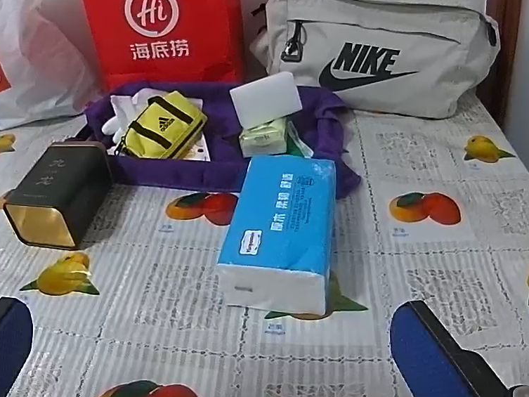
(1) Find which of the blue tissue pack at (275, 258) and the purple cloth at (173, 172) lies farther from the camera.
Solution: The purple cloth, by depth.
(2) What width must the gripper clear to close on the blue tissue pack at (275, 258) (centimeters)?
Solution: I'd put it at 8.7 centimeters.
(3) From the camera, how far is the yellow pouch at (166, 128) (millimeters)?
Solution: 539 millimeters from the camera.
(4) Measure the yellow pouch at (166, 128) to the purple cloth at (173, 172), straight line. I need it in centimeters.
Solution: My estimate is 6.7 centimeters.
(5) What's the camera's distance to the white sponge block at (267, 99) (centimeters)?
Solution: The depth is 53.5 centimeters.
